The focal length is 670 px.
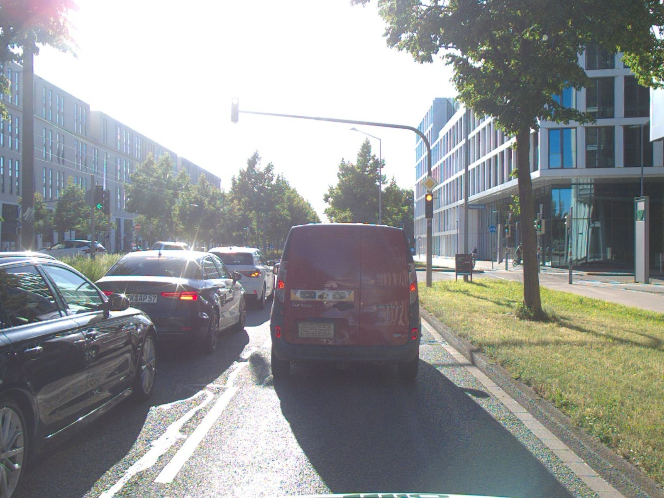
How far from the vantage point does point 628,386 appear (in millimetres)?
6811

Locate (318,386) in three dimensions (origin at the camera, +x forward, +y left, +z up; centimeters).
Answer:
(735, 14, -144)

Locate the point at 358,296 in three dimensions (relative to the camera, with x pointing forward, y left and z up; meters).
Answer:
(7.48, -0.30, -0.51)

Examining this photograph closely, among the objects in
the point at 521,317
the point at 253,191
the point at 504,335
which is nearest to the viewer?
the point at 504,335

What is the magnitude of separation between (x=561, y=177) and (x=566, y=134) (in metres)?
3.09

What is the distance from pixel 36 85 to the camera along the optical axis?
18.8 metres

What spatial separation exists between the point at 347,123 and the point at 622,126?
31.9 meters

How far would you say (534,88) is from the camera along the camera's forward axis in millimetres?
13059

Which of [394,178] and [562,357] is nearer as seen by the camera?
[562,357]

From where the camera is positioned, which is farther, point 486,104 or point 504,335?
point 486,104

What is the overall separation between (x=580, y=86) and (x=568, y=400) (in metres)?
8.88

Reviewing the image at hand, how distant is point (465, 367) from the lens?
887cm

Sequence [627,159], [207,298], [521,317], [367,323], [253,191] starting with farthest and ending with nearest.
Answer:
[253,191]
[627,159]
[521,317]
[207,298]
[367,323]

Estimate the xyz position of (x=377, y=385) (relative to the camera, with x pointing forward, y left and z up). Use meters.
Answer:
(7.48, -0.50, -1.45)

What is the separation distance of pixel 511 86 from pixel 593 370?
702 cm

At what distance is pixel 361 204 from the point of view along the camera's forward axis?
2641 inches

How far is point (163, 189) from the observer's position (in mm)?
72663

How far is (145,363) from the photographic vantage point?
6.55m

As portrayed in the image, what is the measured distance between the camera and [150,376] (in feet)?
21.8

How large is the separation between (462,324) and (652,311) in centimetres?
783

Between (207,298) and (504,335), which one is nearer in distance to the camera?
(207,298)

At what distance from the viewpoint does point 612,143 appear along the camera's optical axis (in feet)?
158

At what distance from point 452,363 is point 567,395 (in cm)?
285
